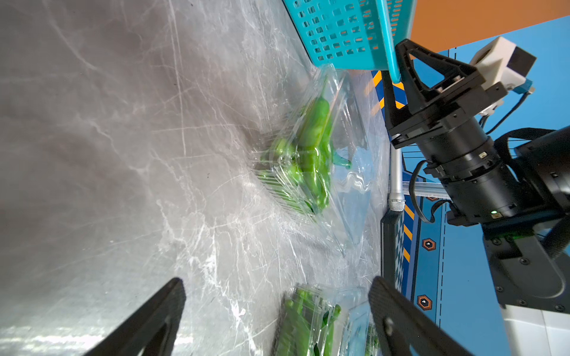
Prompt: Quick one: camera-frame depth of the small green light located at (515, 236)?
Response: 8.0 inches

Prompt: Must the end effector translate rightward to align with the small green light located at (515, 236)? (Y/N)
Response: Y

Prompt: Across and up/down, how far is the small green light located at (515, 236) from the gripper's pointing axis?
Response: right by 9.5 inches, down by 2.2 inches

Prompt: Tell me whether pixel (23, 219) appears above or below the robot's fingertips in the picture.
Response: above

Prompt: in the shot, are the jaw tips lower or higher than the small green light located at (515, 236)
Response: lower

